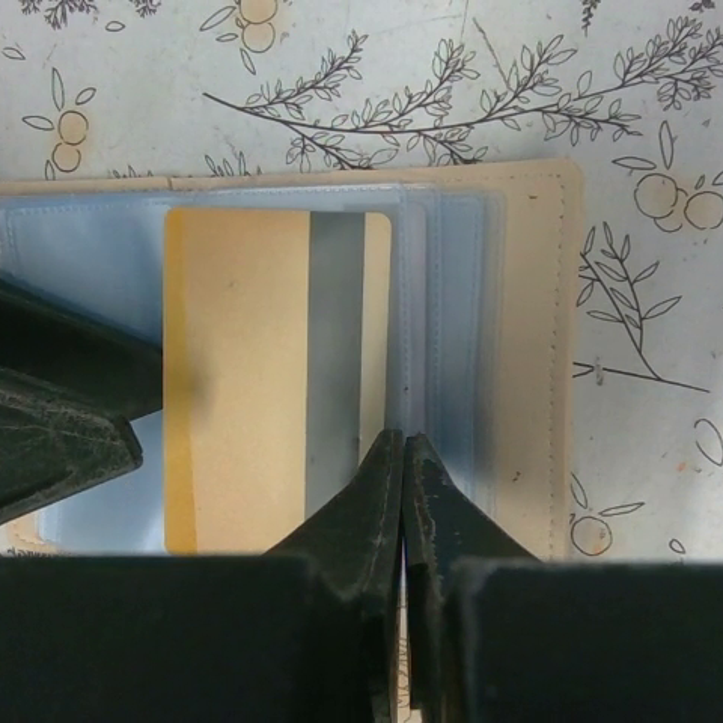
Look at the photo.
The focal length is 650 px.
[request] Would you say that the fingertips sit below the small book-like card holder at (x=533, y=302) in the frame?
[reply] Yes
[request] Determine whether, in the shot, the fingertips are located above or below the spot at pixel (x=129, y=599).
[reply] Above
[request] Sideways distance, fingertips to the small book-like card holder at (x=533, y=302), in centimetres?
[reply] Right by 2.9 centimetres
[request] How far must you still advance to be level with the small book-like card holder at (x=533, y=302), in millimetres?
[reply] 23 millimetres
